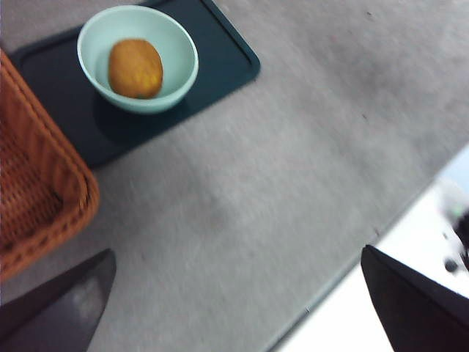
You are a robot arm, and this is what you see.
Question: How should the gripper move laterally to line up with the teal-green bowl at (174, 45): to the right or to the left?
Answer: left

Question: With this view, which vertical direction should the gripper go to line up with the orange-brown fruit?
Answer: up

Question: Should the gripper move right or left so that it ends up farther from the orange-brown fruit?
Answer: right

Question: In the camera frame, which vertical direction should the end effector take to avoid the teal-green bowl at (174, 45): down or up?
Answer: down

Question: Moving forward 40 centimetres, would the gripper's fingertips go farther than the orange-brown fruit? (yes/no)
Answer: yes

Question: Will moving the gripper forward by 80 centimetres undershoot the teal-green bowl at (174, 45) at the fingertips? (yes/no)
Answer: no

